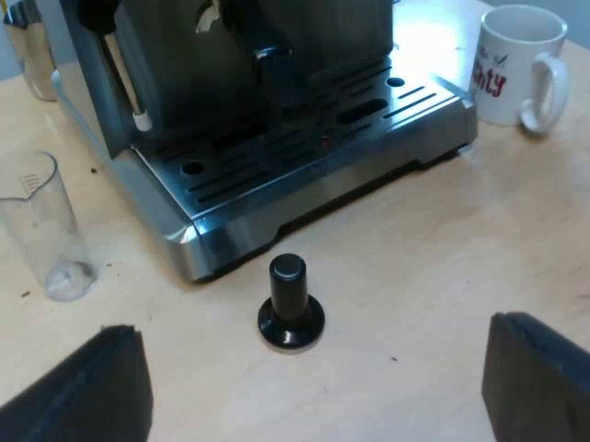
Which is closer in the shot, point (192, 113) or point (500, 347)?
point (500, 347)

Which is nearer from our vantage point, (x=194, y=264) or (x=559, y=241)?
(x=194, y=264)

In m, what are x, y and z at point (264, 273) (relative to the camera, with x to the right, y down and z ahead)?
(-0.025, 0.043, 0.451)

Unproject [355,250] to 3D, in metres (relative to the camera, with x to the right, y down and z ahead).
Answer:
(0.051, 0.025, 0.466)

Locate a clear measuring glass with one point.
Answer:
[41,226]

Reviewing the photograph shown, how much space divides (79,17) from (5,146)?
0.247 metres

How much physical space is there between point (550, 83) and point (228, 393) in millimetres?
416

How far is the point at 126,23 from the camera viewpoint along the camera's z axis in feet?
1.368

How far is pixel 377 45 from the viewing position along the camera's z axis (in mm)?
582

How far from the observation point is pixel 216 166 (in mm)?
461

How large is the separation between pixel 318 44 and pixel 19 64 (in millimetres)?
338

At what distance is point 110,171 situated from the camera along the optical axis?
0.503m

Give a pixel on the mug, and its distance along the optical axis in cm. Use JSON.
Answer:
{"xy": [516, 65], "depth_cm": 53.5}

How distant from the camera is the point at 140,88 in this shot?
1.484 ft

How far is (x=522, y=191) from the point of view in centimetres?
51.3

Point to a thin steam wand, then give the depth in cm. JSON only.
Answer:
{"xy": [124, 78], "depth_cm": 43.1}

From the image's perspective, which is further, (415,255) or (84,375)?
(415,255)

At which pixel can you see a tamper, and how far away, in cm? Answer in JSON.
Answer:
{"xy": [289, 300], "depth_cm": 37.5}

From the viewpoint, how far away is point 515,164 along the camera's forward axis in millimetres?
540

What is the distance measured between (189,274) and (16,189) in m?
0.133

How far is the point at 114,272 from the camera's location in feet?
1.497

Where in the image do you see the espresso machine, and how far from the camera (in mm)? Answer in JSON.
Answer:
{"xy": [230, 55], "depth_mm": 484}
